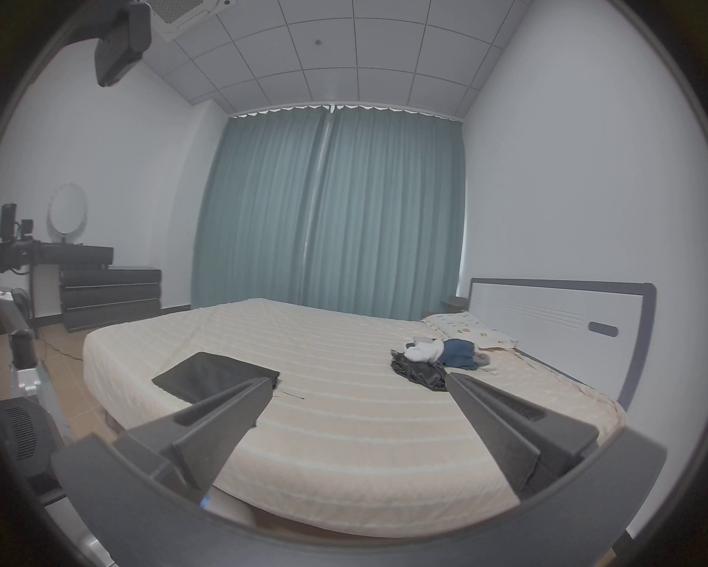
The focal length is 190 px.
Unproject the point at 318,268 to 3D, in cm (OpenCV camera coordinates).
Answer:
(-37.1, -16.0, 201.2)

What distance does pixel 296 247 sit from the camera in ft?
6.62

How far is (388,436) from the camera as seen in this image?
354 mm

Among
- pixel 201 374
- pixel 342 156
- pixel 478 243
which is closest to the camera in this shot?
pixel 201 374

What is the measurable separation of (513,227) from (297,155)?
2290 mm

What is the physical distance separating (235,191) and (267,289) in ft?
4.37

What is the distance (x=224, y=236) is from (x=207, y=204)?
0.59 meters

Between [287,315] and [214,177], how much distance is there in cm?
231.4

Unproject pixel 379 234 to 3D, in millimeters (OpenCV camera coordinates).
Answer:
(270, -506, 1950)

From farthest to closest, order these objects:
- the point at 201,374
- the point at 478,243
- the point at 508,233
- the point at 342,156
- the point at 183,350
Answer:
the point at 342,156
the point at 478,243
the point at 508,233
the point at 183,350
the point at 201,374

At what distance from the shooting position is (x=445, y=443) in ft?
1.07

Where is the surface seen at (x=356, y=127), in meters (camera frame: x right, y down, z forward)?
(0.036, -1.862, 1.902)

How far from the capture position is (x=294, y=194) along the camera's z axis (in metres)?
1.99

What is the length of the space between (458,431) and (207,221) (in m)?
3.01

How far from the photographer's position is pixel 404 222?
1.92 m

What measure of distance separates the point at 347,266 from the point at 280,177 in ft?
4.39

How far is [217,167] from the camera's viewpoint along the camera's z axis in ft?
6.66

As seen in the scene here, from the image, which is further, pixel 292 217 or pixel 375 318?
pixel 292 217

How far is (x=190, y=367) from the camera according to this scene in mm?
425

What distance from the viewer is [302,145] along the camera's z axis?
1.95 m

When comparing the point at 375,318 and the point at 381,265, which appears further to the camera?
the point at 381,265

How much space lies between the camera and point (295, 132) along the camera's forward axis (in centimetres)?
194.7
